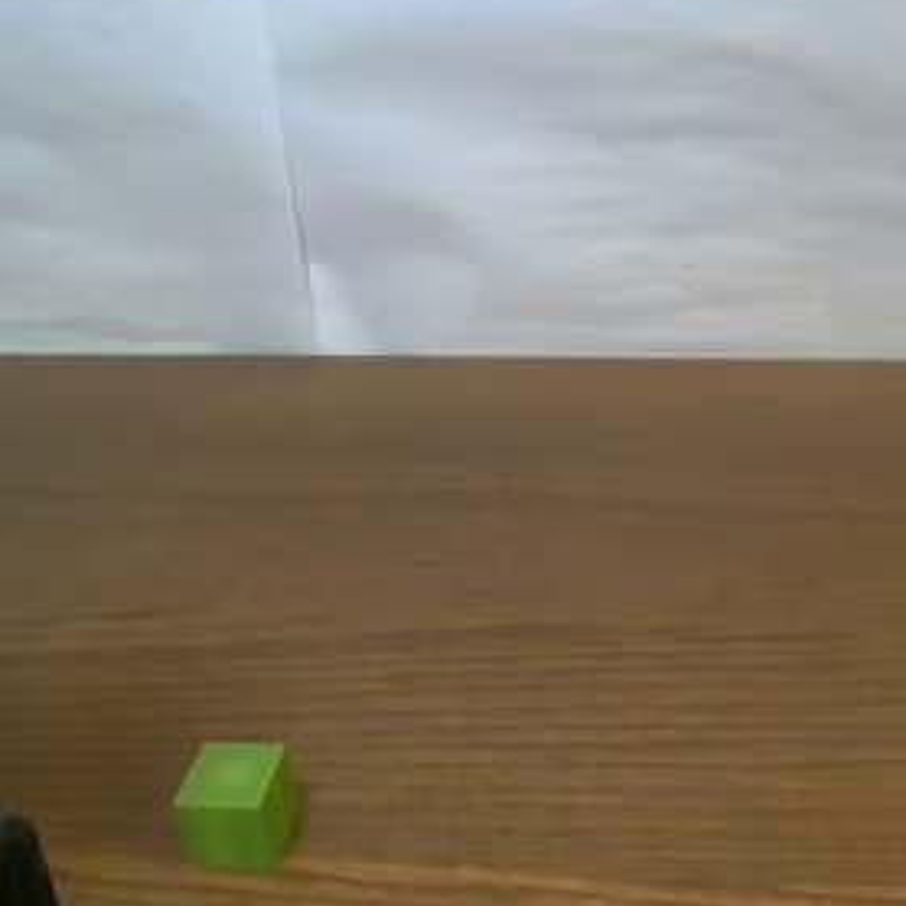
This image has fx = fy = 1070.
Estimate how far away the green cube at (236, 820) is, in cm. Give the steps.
Actual size ≈ 3.6 cm
Opposite edges: (236, 744), (236, 868)
Size in the image = 868 - 744 = 124 px
Distance from the camera = focal length · actual size / size in the image = 1070 · 3.6 / 124 = 31.1 cm
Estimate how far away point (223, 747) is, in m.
0.33
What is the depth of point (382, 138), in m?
0.58
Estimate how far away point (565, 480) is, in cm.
51.7
